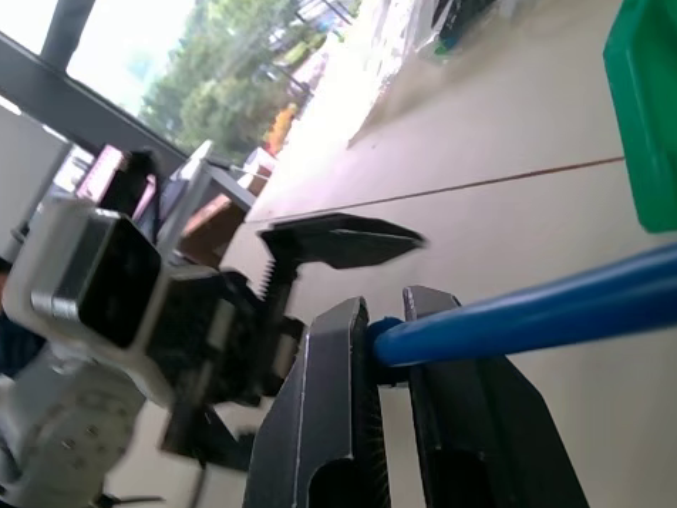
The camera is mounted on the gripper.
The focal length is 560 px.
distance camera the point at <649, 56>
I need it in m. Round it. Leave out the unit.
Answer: 0.17
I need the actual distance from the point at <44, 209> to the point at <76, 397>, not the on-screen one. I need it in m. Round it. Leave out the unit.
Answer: 0.09
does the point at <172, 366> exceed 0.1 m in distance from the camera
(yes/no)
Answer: Yes
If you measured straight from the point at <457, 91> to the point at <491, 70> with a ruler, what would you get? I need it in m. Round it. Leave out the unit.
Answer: 0.03
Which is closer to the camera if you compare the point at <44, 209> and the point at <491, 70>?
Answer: point at <44, 209>
